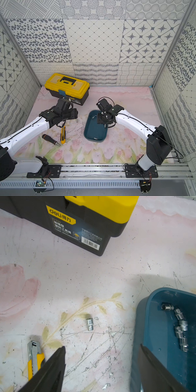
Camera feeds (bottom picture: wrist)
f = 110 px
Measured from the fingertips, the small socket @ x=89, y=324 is 14.0 centimeters away.
